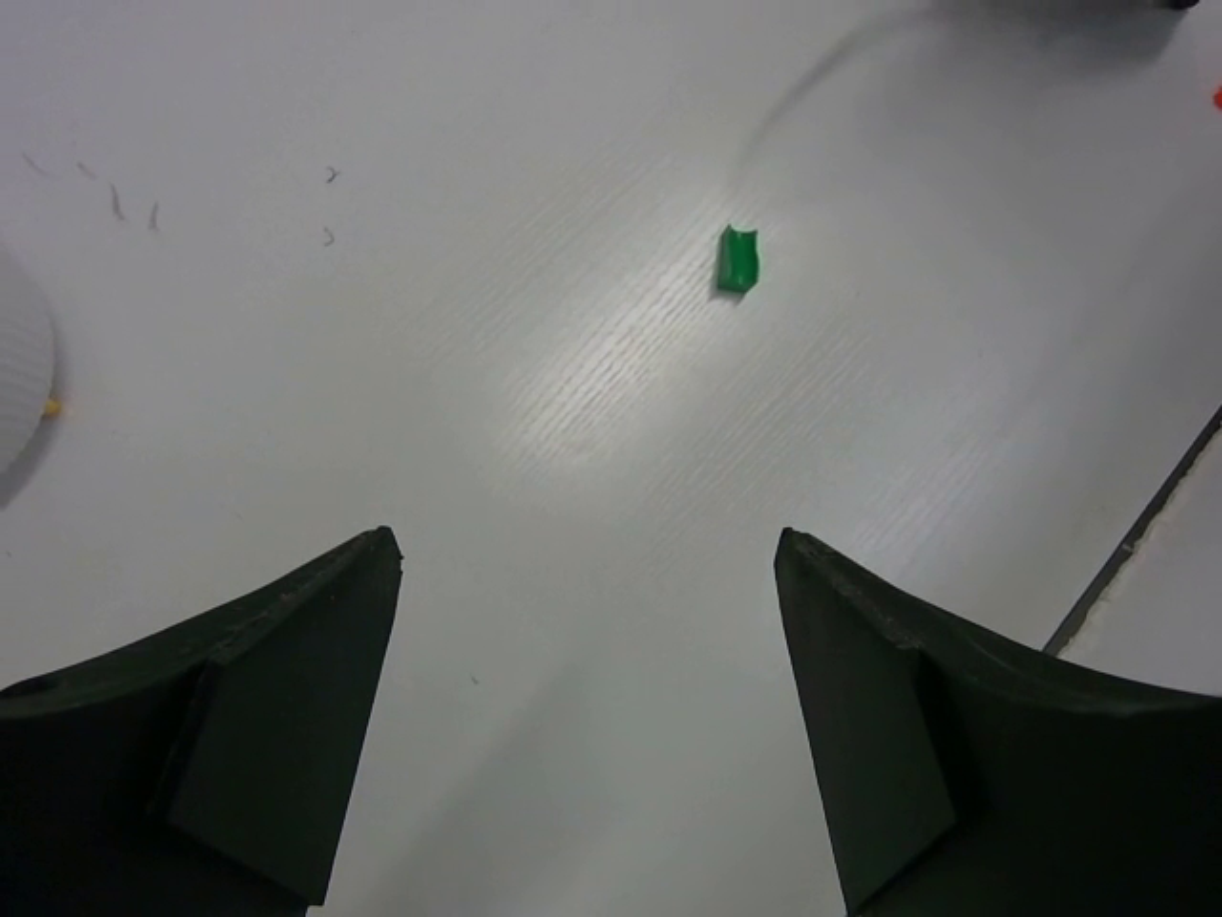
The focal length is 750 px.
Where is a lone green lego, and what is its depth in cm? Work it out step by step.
Position in the image: (737, 258)
Edge pixels: (734, 294), (742, 230)
Apparent size = sqrt((742 - 734)^2 + (294 - 230)^2) = 64 px
Actual size ≈ 3.4 cm
Distance from the camera = focal length * actual size / apparent size = 750 * 3.4 / 64 = 39.8 cm
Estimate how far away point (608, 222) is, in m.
0.38
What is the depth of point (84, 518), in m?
0.33
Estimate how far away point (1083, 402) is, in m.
0.41
